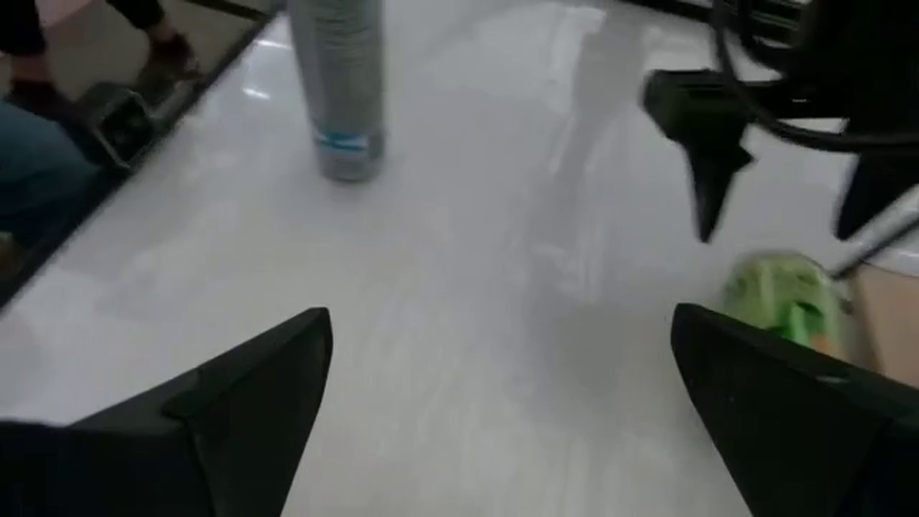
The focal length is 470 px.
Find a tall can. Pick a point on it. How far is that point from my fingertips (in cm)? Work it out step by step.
Where the fingertips would meet: at (505, 338), depth ≈ 10.9 cm
Tall can: at (336, 26), depth ≈ 25.5 cm
Forward = object depth − fingertip depth = 25.5 − 10.9 = 14.6 cm
Right of the fingertips ≈ -7.9 cm
Down from the fingertips ≈ -14.7 cm
Distance = √(forward² + right² + down²) = √(14.6² + (-7.9)² + (-14.7)²) = 22.2 cm
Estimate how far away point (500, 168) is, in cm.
39.7
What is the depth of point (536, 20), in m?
0.530
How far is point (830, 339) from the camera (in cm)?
26.9
